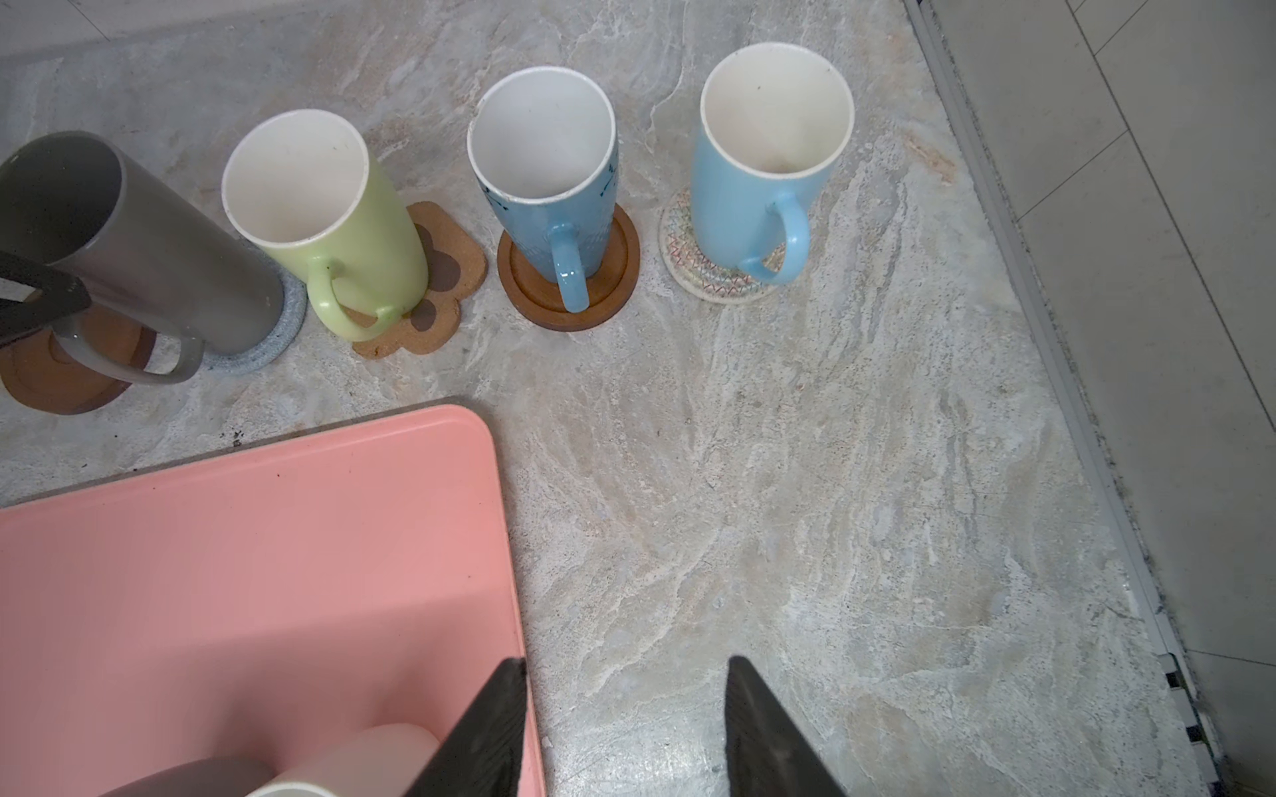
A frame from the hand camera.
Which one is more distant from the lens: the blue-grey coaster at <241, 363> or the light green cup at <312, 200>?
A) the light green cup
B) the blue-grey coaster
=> B
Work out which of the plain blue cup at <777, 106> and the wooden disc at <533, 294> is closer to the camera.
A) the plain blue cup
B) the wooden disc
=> A
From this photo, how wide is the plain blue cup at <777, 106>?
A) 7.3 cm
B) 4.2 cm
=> A
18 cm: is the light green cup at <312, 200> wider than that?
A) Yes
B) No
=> B
